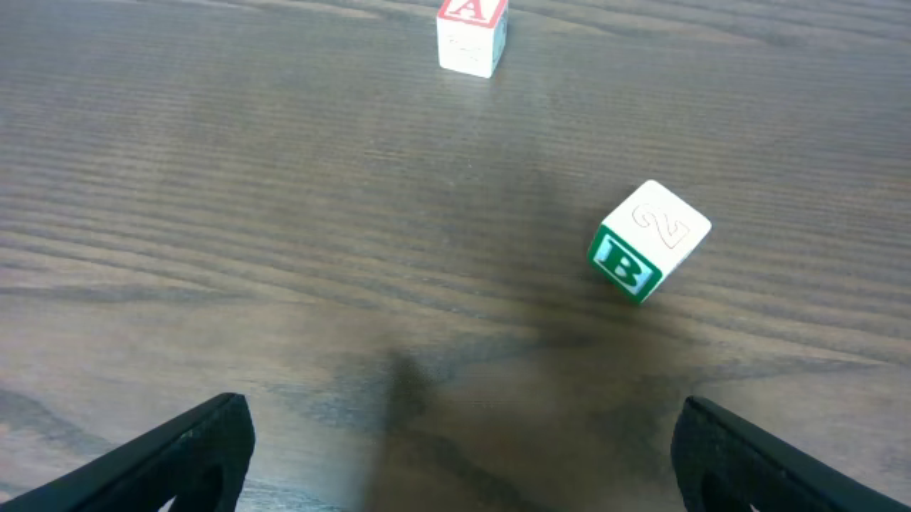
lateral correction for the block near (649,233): right
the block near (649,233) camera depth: 0.171 m
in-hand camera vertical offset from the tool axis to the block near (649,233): up by 0.004 m
